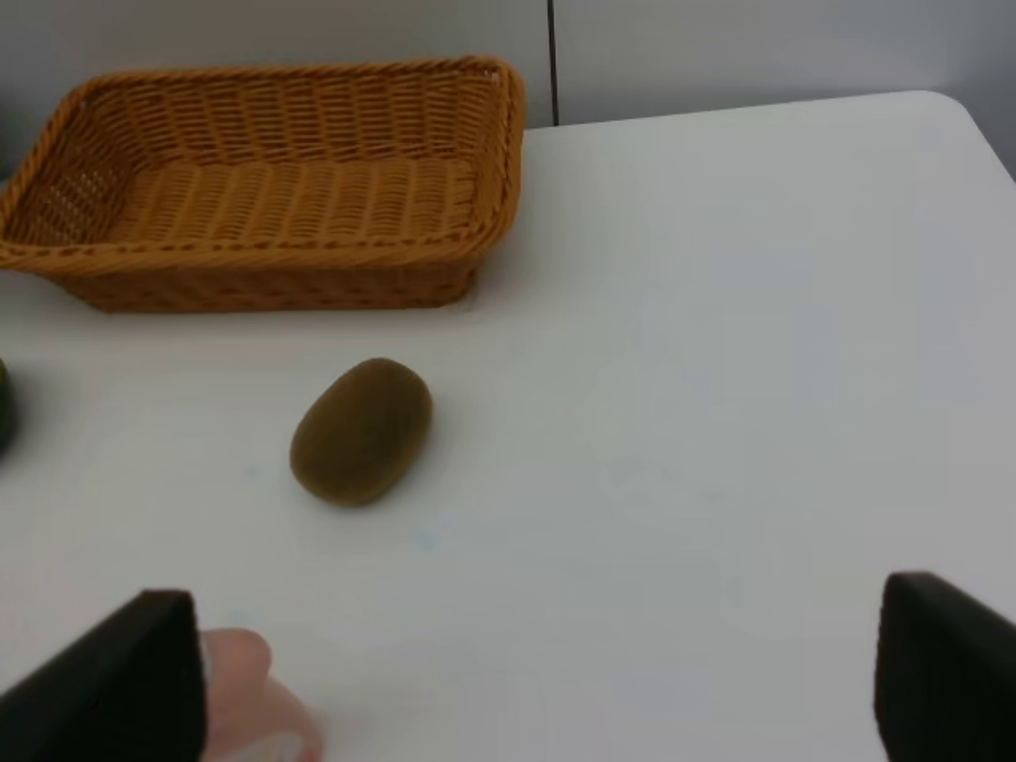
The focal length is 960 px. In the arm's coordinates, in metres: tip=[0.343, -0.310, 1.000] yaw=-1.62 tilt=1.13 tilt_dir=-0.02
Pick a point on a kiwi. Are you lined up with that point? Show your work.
Kiwi: pixel (362, 434)
Spot straight below the gripper: below the picture
Offset right in the picture ≈ -0.076 m
Offset up in the picture ≈ 0.230 m
Picture right, in the arm's axes = (cos(yaw), sin(yaw)) = (cos(-1.62), sin(-1.62)) = (-0.049, -0.999)
Picture up, in the arm's axes = (-sin(yaw), cos(yaw)) = (0.999, -0.049)
Move = offset right × picture right + offset up × picture up = -0.076 × (-0.049, -0.999) + 0.230 × (0.999, -0.049) = (0.233, 0.065) m
New position = tip + move = (0.343, -0.310) + (0.233, 0.065) = (0.576, -0.245) m
Length of the move = √(0.233² + 0.065²) = 0.242 m
Lined up (within 0.02 m)? 0.242 ≥ 0.02, so no
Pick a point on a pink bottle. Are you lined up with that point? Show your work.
Pink bottle: pixel (256, 705)
Spot straight below the gripper: below the picture
Offset right in the picture ≈ -0.099 m
Offset up in the picture ≈ 0.090 m
Picture right, in the arm's axes = (cos(yaw), sin(yaw)) = (cos(-1.62), sin(-1.62)) = (-0.049, -0.999)
Picture up, in the arm's axes = (-sin(yaw), cos(yaw)) = (0.999, -0.049)
Move = offset right × picture right + offset up × picture up = -0.099 × (-0.049, -0.999) + 0.090 × (0.999, -0.049) = (0.095, 0.094) m
New position = tip + move = (0.343, -0.310) + (0.095, 0.094) = (0.438, -0.216) m
Length of the move = √(0.095² + 0.094²) = 0.134 m
Lined up (within 0.02 m)? 0.134 ≥ 0.02, so no
